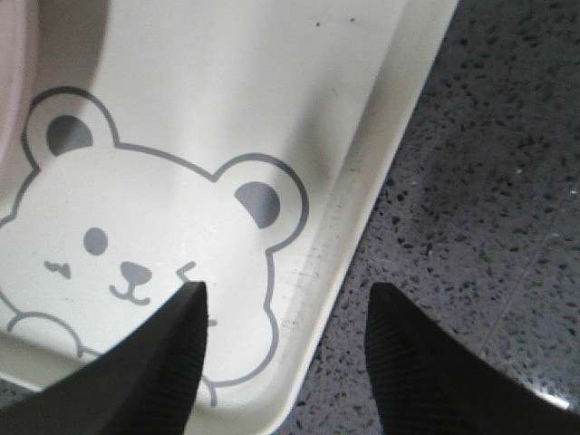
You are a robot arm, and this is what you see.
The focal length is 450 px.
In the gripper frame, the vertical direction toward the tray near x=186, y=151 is up.
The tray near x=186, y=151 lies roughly 6.9 centimeters from the fingertips.
